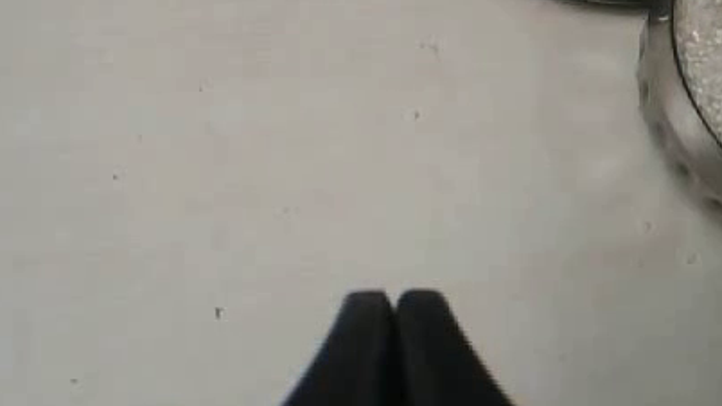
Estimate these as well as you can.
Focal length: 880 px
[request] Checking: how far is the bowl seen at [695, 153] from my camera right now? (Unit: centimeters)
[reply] 32.1
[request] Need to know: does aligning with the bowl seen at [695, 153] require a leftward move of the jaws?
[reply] no
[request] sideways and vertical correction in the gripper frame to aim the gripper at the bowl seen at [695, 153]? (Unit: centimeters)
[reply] right 11.1, then down 5.1
